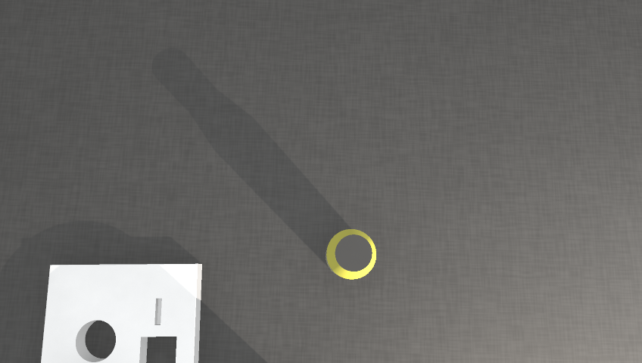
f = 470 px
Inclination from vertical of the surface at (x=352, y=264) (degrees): 90°
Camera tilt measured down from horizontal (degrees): 80°
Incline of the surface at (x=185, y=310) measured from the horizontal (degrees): 0°
